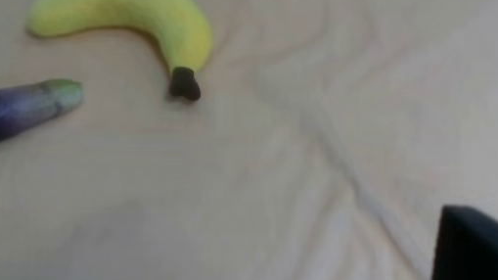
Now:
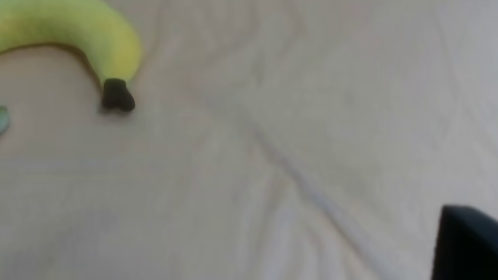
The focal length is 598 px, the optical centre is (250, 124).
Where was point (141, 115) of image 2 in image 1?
[206, 105]
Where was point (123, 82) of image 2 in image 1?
[192, 72]
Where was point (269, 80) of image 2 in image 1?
[335, 84]
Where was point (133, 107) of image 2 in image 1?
[199, 97]
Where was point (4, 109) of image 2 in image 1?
[79, 85]
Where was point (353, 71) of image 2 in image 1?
[422, 84]
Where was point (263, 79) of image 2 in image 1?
[329, 83]
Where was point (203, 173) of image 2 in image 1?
[262, 169]
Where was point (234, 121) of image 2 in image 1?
[296, 121]
